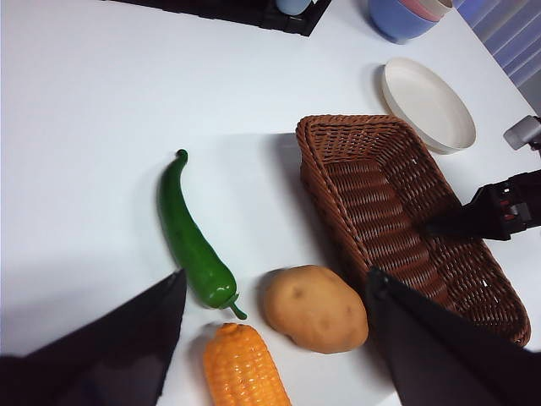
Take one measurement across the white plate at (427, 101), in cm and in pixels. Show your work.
Physical size ≈ 19.2 cm
Edge pixels: (385, 64), (469, 146)
Size in pixels = √((469 - 385)² + (146 - 64)²) = 117 px
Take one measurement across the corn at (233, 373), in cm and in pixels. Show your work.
Physical size ≈ 4.7 cm
Edge pixels: (209, 384), (271, 358)
Size in pixels = √((271 - 209)² + (384 - 358)²) = 67 px
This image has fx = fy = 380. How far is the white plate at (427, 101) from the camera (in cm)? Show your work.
Depth = focal length · physical size / size in pixels = 380 · 19.2 / 117 = 62.4 cm
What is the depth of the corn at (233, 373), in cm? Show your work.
Depth = focal length · physical size / size in pixels = 380 · 4.7 / 67 = 26.7 cm
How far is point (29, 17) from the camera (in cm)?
39.0
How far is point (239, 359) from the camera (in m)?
0.267
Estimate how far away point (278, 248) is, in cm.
38.9
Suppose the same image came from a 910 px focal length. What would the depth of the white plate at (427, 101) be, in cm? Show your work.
Depth = focal length · physical size / size in pixels = 910 · 19.2 / 117 = 149.3 cm
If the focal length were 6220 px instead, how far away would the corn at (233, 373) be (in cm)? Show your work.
Depth = focal length · physical size / size in pixels = 6220 · 4.7 / 67 = 436.3 cm
